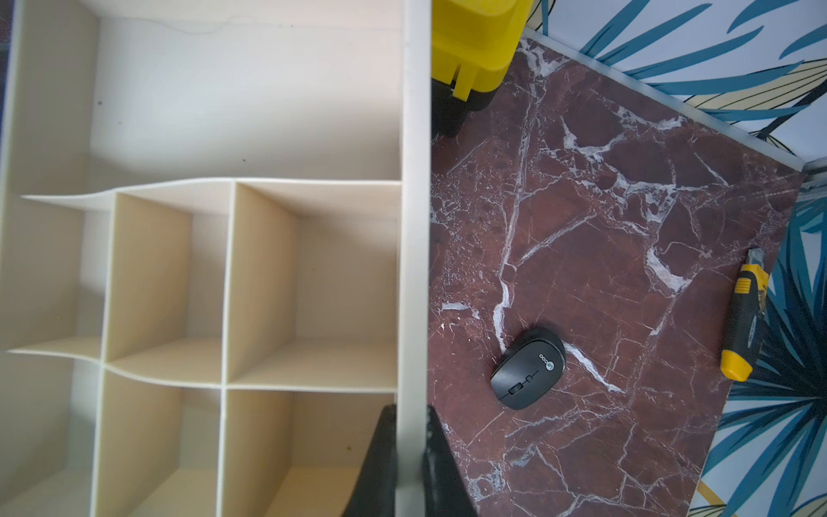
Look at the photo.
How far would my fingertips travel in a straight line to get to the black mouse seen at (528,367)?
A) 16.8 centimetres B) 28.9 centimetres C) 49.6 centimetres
B)

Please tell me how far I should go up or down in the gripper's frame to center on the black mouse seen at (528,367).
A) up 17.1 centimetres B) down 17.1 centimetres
B)

